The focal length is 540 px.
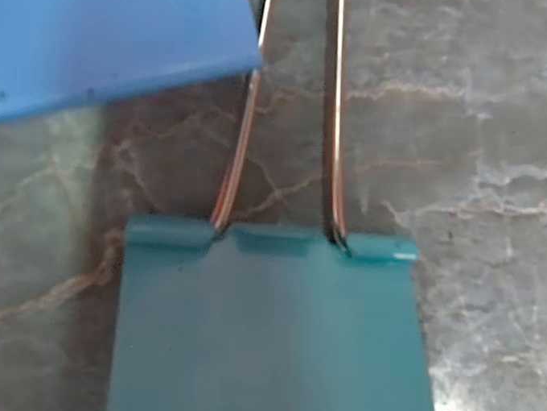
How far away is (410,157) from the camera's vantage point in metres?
0.10

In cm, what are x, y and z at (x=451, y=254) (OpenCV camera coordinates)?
(3.4, 0.8, 10.8)

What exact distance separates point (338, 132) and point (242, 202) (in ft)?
0.07

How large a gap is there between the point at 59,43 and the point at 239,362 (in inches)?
1.98

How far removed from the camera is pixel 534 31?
10.1 centimetres

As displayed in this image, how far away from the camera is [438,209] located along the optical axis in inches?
4.14

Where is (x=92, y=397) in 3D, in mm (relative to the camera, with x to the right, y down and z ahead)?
(-33, 32, 100)

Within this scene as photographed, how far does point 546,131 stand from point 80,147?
87 millimetres

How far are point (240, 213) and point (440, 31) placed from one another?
0.05 m

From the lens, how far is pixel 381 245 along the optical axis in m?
0.10

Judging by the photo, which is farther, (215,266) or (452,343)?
(452,343)

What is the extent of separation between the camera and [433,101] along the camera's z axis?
101mm

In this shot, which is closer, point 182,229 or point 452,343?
point 182,229

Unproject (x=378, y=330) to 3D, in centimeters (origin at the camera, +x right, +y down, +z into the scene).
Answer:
(1.7, 1.9, 9.2)

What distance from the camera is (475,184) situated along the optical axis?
0.347 ft

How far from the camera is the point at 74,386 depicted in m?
0.10

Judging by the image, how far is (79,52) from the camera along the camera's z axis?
67mm

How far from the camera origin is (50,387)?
0.10 metres

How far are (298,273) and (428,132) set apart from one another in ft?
0.12
